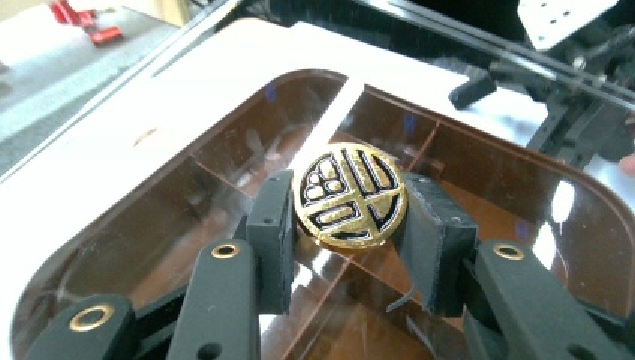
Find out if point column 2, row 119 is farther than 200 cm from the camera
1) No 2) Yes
1) No
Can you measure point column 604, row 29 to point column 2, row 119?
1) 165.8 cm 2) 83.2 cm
1) 165.8 cm
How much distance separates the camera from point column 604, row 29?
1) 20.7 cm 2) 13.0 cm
1) 20.7 cm
